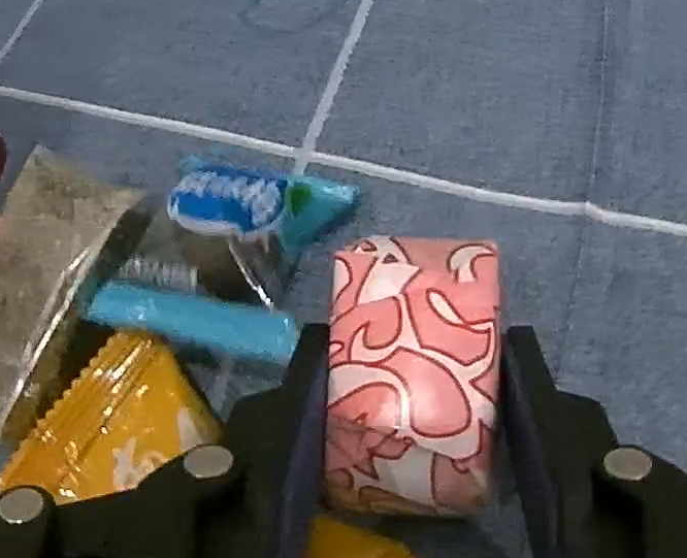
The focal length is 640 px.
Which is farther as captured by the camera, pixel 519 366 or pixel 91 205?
pixel 91 205

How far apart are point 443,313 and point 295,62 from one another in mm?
94

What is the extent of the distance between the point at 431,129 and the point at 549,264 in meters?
0.04

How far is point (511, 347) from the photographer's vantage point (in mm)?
107

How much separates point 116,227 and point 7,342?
0.03 metres

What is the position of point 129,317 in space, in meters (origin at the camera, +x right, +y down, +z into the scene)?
(-0.041, 0.008, 0.116)

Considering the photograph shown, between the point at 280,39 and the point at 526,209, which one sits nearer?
the point at 526,209

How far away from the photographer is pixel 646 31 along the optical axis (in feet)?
0.52

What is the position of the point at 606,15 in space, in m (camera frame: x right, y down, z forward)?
(0.077, -0.076, 0.162)

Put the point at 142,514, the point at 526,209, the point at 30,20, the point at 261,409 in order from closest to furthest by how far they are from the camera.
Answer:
the point at 142,514
the point at 261,409
the point at 526,209
the point at 30,20

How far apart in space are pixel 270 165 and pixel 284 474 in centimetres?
9.2

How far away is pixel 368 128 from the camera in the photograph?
0.513ft

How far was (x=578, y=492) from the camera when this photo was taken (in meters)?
0.07

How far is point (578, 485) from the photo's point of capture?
0.08 metres

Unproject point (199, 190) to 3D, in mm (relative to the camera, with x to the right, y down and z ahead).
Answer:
(-29, -17, 126)

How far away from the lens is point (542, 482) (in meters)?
0.08

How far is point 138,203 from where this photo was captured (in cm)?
12.6

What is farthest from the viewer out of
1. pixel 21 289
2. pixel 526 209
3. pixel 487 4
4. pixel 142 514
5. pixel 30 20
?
pixel 30 20

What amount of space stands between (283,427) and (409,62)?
112mm

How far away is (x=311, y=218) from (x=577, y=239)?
6.0 cm

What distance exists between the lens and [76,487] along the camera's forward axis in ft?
0.36

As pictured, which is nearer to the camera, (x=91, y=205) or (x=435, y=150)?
(x=91, y=205)

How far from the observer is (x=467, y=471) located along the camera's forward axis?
0.10 metres
